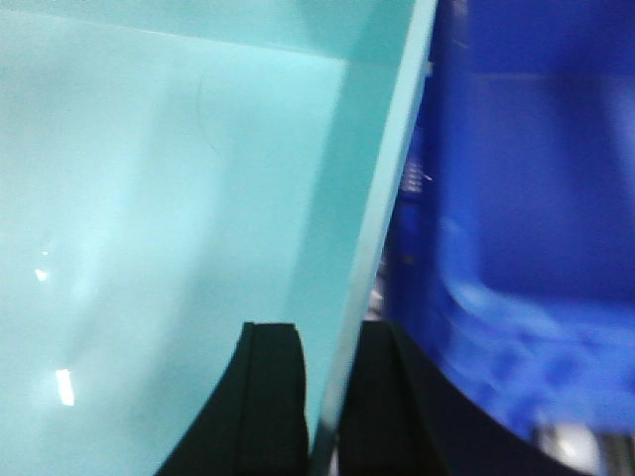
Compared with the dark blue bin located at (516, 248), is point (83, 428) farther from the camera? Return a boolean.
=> False
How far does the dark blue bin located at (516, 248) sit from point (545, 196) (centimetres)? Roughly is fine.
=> 7
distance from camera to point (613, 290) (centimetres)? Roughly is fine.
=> 44
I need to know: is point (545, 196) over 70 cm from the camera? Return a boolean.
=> False
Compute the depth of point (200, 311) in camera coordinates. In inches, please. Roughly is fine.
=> 8
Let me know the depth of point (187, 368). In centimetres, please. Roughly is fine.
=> 21
